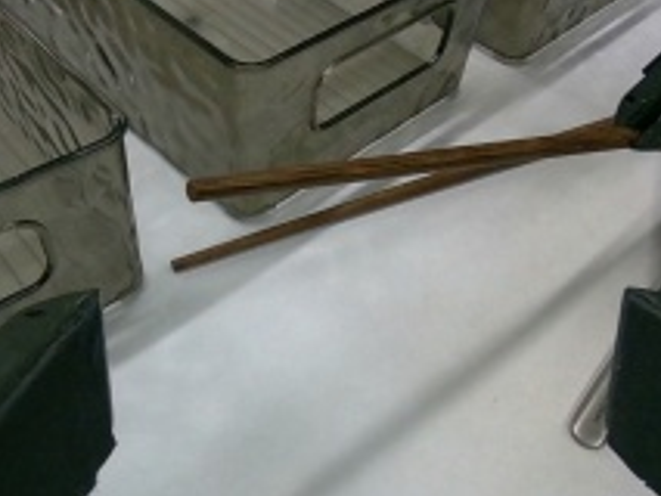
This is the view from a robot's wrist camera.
Would you say pixel x=411, y=258 or pixel x=327, y=441 is farther from the camera?
A) pixel x=411, y=258 B) pixel x=327, y=441
A) pixel x=411, y=258
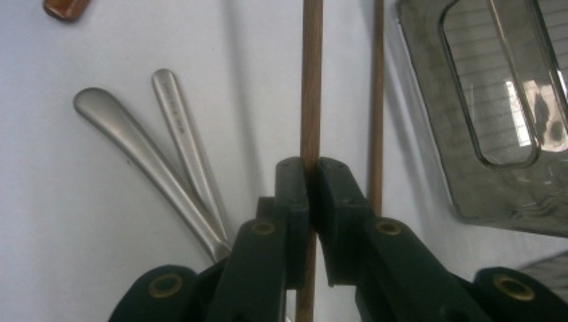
Would you say pixel x=312, y=154 or pixel x=277, y=35 is farther from the camera?
A) pixel x=277, y=35 B) pixel x=312, y=154
A) pixel x=277, y=35
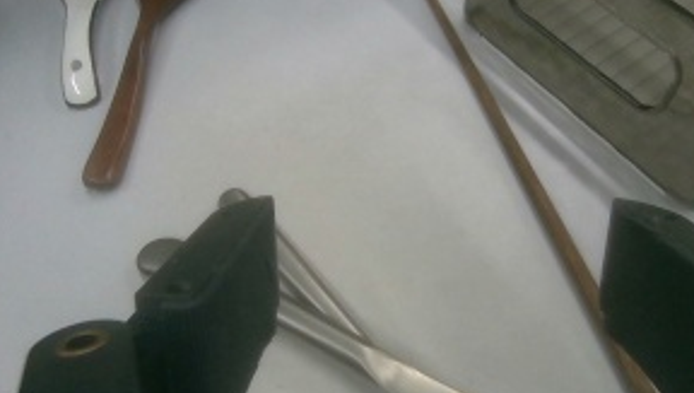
Would you say pixel x=206, y=88 or pixel x=333, y=283 is farther from the camera?
A) pixel x=333, y=283 B) pixel x=206, y=88
B) pixel x=206, y=88
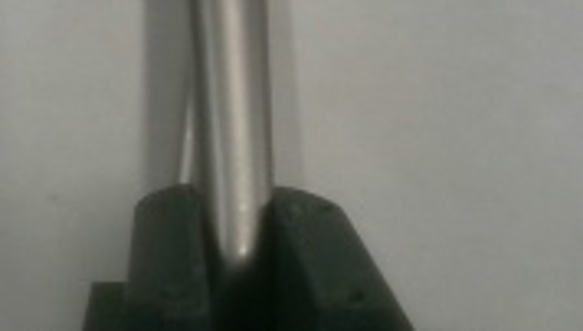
Would you say pixel x=90, y=109 or pixel x=473, y=44 is farther from the camera?
A) pixel x=90, y=109 B) pixel x=473, y=44
B) pixel x=473, y=44
